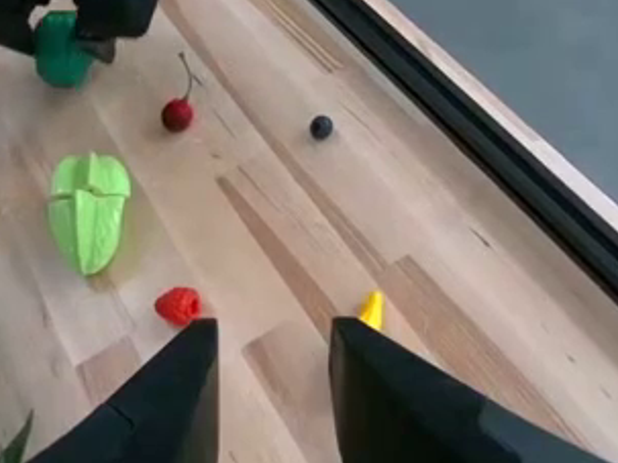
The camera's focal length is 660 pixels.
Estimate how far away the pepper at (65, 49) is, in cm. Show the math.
True size: about 5.5 cm
Edges: (65, 11), (65, 86)
Size in pixels = 86 - 11 = 75 px
Depth = focal length * true size / size in pixels = 660 * 5.5 / 75 = 48.4 cm
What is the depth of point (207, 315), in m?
0.394
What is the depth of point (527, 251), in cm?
37.4
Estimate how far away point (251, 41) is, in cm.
49.7
